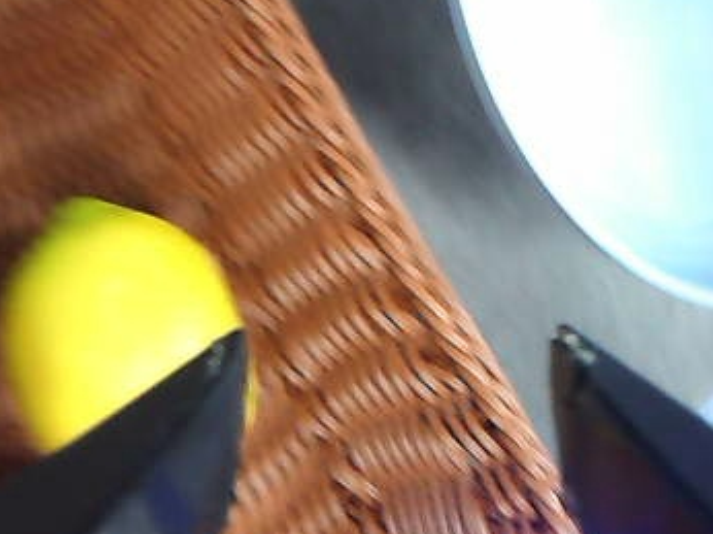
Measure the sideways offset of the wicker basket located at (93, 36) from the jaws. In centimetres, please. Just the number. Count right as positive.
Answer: -10
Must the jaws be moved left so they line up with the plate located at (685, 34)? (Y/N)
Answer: N
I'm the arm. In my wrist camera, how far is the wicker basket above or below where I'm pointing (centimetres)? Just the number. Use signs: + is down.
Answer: -1
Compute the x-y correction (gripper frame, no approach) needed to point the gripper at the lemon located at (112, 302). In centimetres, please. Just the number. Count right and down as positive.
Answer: (-7, 4)
